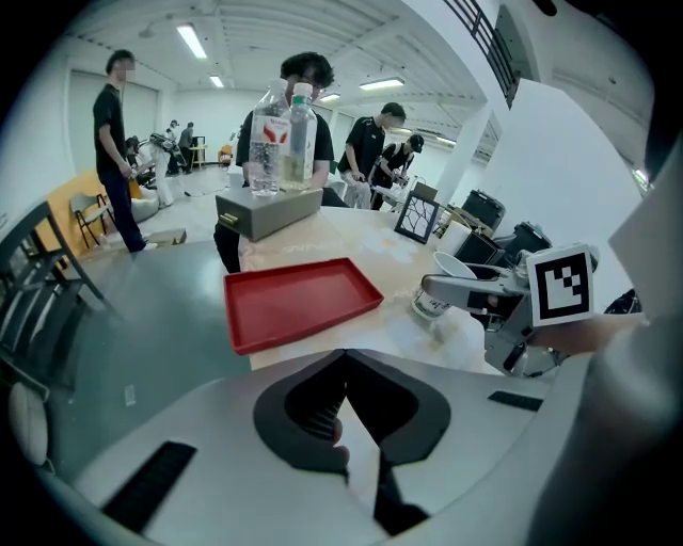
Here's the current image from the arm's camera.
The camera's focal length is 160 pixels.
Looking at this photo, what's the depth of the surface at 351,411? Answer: It's 13 centimetres away.
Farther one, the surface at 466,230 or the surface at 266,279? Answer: The surface at 466,230 lies farther out.
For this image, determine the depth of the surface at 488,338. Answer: I'd say 15 centimetres.
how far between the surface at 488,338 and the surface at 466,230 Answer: Roughly 33 centimetres in a straight line.
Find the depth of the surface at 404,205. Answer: I'd say 48 centimetres.
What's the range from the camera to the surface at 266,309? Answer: About 18 centimetres from the camera.
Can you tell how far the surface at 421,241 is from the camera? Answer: About 47 centimetres.
